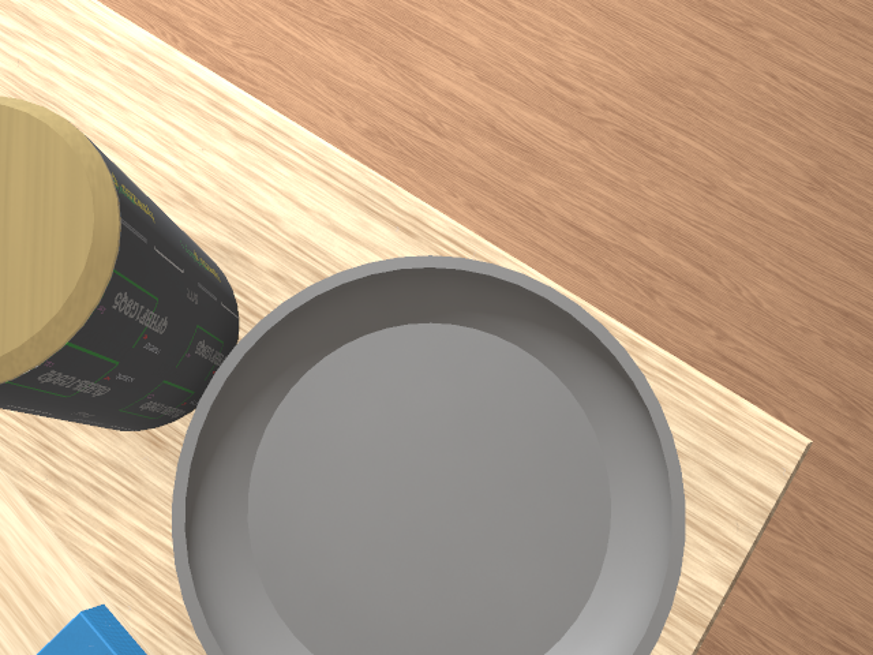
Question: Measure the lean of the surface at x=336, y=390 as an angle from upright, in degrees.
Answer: 90

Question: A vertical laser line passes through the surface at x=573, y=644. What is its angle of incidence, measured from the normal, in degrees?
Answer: 28

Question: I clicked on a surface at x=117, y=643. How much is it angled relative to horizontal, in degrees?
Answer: 89

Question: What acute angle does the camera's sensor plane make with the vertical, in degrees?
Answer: 77

